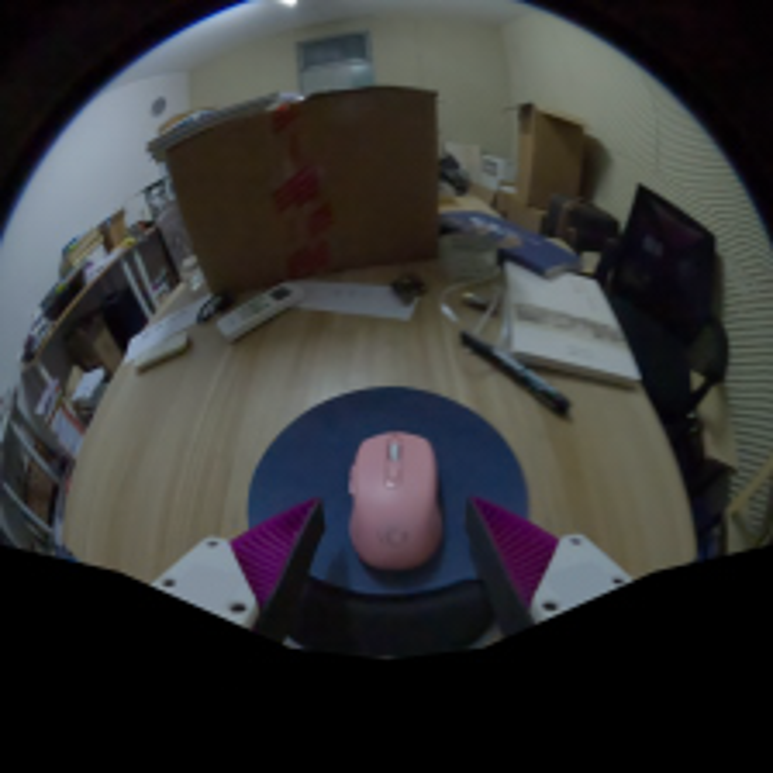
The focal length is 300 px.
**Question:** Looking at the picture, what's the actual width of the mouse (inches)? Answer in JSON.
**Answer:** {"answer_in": 2.1}

